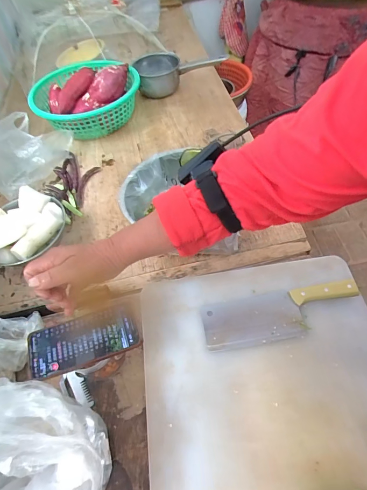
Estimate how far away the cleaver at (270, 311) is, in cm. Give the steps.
Opposite edges: (202, 325), (359, 293)
True span across the view ≈ 28.0 cm
Span in the image = √((359 − 202)² + (325 − 293)²) = 160 px
Focal length ≈ 300 px
Distance = focal length × true span ÷ span in the image = 300 × 28.0 ÷ 160 = 52.5 cm
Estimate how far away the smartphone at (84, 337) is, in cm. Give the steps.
Opposite edges: (28, 359), (137, 324)
True span across the view ≈ 17.1 cm
Span in the image = √((137 − 28)² + (359 − 324)²) = 114 px
Distance = focal length × true span ÷ span in the image = 300 × 17.1 ÷ 114 = 45.0 cm
